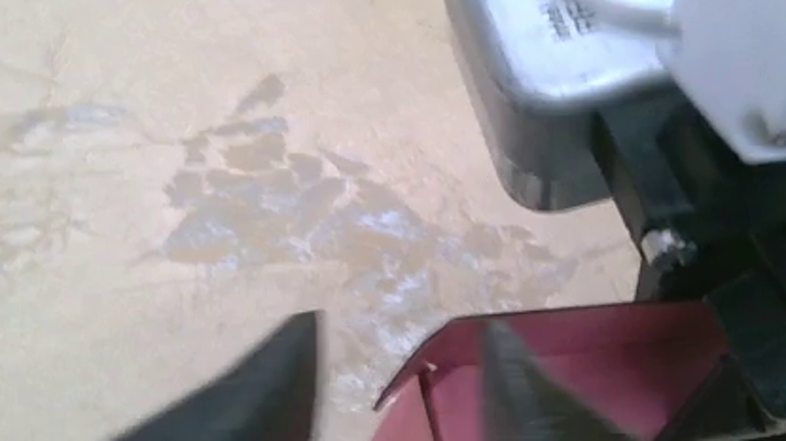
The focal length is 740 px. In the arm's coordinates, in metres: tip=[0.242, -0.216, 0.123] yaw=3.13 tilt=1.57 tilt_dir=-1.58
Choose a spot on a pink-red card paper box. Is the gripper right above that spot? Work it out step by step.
Pink-red card paper box: pixel (631, 358)
Spot straight below the gripper: (399, 334)
Offset right in the image ~ 0.072 m
Offset up in the image ~ 0.025 m (measured in the arm's xy plane; from this camera angle, the point appears below the landing spot)
Image right, in the arm's axes = (cos(yaw), sin(yaw)) = (cos(3.13), sin(3.13)) = (-1.000, 0.012)
Image up, in the arm's axes = (-sin(yaw), cos(yaw)) = (-0.012, -1.000)
Move = offset right * image right + offset up * image up = 0.072 * (-1.000, 0.012) + 0.025 * (-0.012, -1.000) = (-0.072, -0.024) m
Target = tip + move = (0.242, -0.216) + (-0.072, -0.024) = (0.170, -0.240) m
Length of the move = sqrt((-0.072)**2 + (-0.024)**2) = 0.076 m
Lined up (within 0.02 m)? 0.076 >= 0.02, so no
